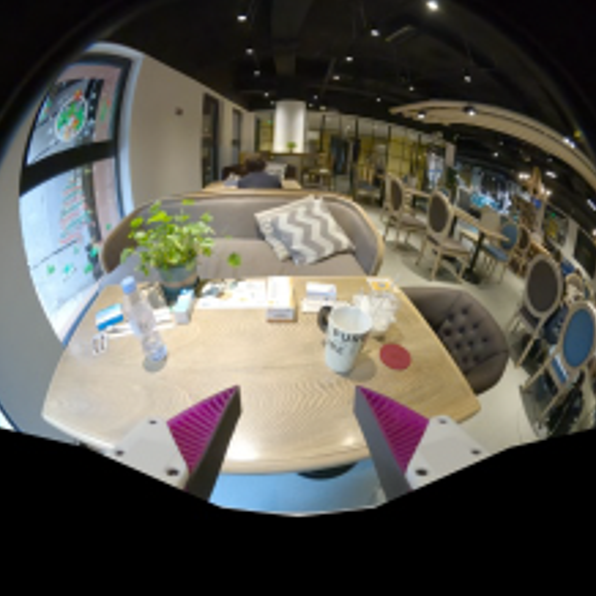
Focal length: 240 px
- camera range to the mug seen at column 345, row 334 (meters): 0.45
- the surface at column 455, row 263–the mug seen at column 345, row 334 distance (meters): 3.42
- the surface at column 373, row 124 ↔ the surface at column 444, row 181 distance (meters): 2.48
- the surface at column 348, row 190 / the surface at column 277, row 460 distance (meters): 6.48
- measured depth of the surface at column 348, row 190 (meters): 5.83
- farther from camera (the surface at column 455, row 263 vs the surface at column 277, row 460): surface at column 455, row 263
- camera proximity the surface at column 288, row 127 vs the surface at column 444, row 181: surface at column 288, row 127
